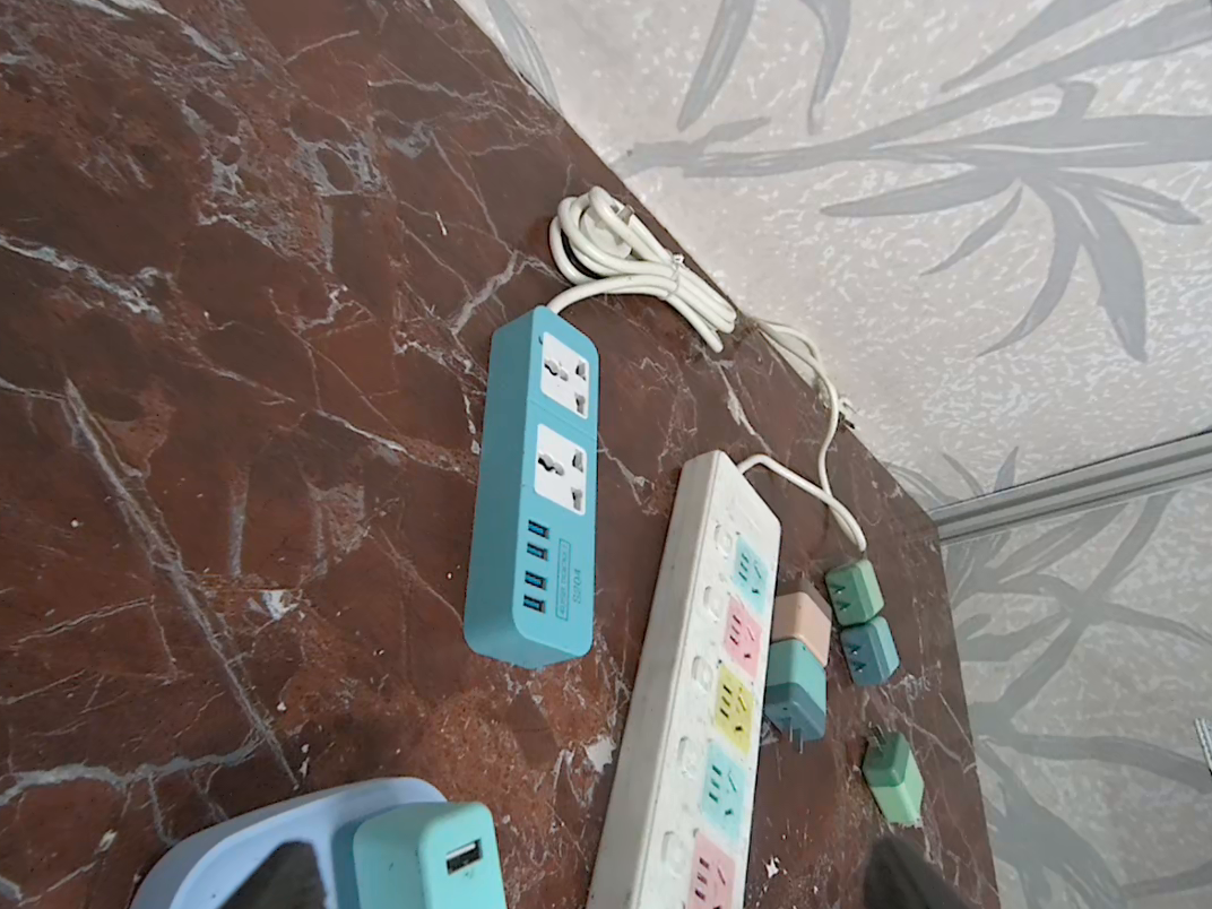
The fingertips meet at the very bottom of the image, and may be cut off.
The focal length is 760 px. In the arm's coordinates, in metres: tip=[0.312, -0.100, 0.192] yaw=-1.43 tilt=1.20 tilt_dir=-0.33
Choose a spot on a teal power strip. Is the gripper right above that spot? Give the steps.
Teal power strip: at (534, 573)
Going straight down, the gripper lands at: (55, 908)
Gap right in the picture ≈ 0.137 m
Gap up in the picture ≈ 0.116 m
Picture right, in the arm's axes = (cos(yaw), sin(yaw)) = (cos(-1.43), sin(-1.43)) = (0.140, -0.990)
Picture up, in the arm's axes = (-sin(yaw), cos(yaw)) = (0.990, 0.140)
Move = gap right × picture right + gap up × picture up = 0.137 × (0.140, -0.990) + 0.116 × (0.990, 0.140) = (0.134, -0.119) m
New position = tip + move = (0.312, -0.100) + (0.134, -0.119) = (0.446, -0.219) m
Distance to move = √(0.134² + (-0.119)²) = 0.179 m
Lined up (within 0.02 m)? 0.179 ≥ 0.02, so no
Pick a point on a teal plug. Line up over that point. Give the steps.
Teal plug: at (421, 851)
Going straight down, the gripper lands at: (55, 908)
Gap right in the picture ≈ 0.058 m
Gap up in the picture ≈ 0.011 m
Picture right, in the arm's axes = (cos(yaw), sin(yaw)) = (cos(-1.43), sin(-1.43)) = (0.140, -0.990)
Picture up, in the arm's axes = (-sin(yaw), cos(yaw)) = (0.990, 0.140)
Move = gap right × picture right + gap up × picture up = 0.058 × (0.140, -0.990) + 0.011 × (0.990, 0.140) = (0.019, -0.056) m
New position = tip + move = (0.312, -0.100) + (0.019, -0.056) = (0.331, -0.156) m
Distance to move = √(0.019² + (-0.056)²) = 0.059 m
Lined up to begin with (within 0.02 m)? 0.059 ≥ 0.02, so no
